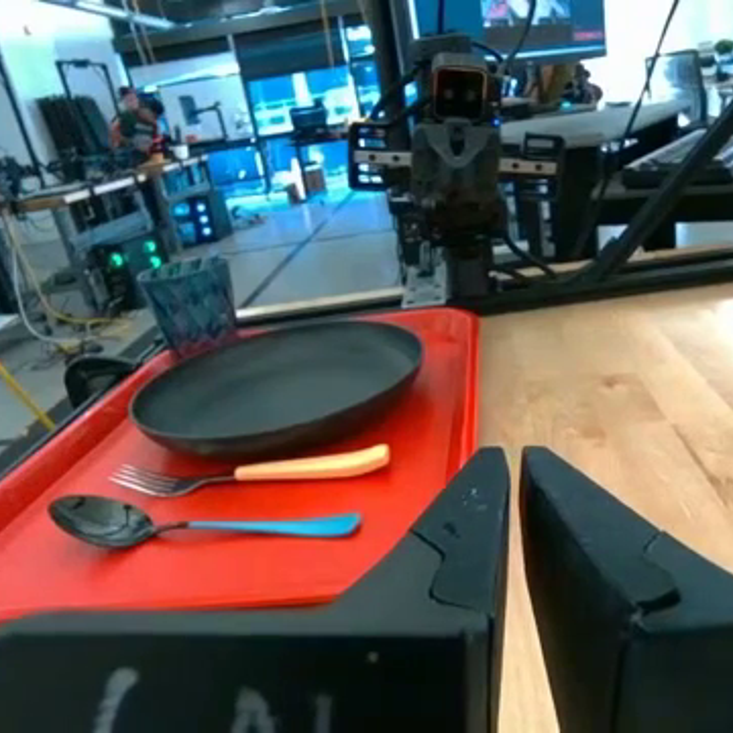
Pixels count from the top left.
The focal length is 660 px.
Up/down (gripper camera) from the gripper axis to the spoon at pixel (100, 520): down
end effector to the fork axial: 31.5 centimetres
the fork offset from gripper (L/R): left by 7.4 centimetres
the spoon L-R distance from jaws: left by 23.4 centimetres
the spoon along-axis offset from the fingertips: 26.3 centimetres
